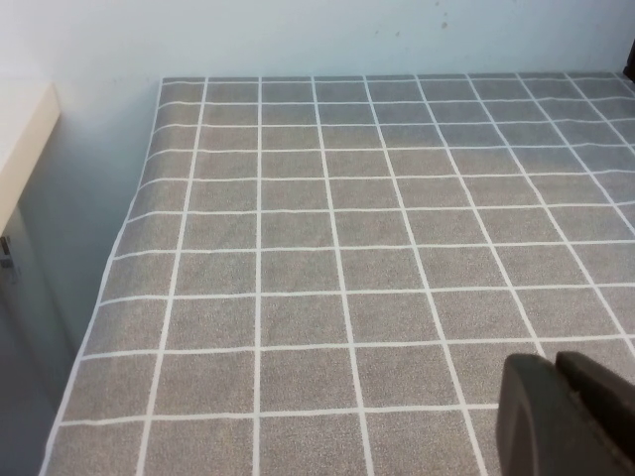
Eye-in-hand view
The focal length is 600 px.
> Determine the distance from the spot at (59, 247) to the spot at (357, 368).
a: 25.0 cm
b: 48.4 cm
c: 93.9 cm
b
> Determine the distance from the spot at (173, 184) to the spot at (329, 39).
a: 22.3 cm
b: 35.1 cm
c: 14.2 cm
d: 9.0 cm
a
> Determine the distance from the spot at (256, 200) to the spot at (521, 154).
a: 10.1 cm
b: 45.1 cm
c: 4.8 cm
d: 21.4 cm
d
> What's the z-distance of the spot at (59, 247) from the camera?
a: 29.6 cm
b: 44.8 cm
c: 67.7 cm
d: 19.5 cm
c
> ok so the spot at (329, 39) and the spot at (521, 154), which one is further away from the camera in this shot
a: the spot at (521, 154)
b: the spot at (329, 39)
b
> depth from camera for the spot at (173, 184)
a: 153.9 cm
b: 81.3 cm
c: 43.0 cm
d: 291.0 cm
c
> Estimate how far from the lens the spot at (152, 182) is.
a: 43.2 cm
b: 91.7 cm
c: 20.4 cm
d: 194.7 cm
a
